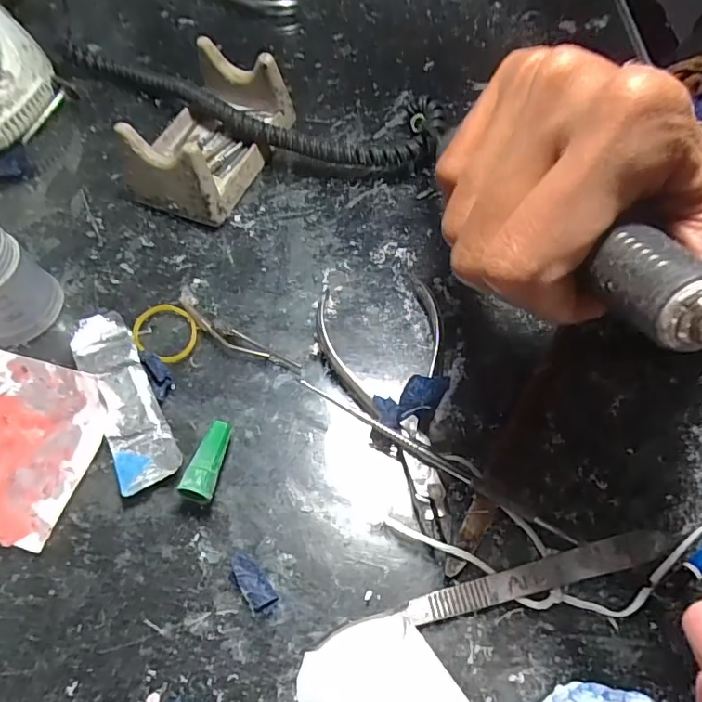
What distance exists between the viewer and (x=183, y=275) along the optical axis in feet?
0.92

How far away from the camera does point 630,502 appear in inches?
8.50

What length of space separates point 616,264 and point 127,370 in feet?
0.68

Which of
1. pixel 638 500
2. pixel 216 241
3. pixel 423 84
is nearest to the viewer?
pixel 638 500

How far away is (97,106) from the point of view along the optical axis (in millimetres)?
350

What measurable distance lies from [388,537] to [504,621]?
2.02 inches

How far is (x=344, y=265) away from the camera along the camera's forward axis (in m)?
0.28

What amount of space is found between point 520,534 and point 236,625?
11.4 cm

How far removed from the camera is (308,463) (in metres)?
0.23

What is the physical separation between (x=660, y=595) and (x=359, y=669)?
4.41 inches

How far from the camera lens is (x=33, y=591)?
0.674 feet

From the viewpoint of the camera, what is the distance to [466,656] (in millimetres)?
191

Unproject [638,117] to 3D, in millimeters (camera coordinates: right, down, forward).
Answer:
(59, -48, 109)

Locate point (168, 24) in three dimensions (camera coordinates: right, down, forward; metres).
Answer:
(-0.134, -0.240, 0.393)

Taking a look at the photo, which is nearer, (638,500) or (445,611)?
(445,611)

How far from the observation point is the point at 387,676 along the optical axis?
174 millimetres

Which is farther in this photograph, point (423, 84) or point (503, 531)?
point (423, 84)

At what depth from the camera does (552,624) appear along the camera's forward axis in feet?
0.64

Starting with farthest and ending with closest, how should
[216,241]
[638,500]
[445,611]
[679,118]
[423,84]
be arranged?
[423,84], [216,241], [638,500], [445,611], [679,118]

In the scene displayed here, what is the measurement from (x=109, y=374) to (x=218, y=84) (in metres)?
0.19

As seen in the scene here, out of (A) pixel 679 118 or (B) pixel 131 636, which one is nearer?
(A) pixel 679 118

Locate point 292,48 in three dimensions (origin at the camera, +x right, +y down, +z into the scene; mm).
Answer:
(-42, -214, 377)

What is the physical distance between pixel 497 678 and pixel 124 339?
20.8 centimetres
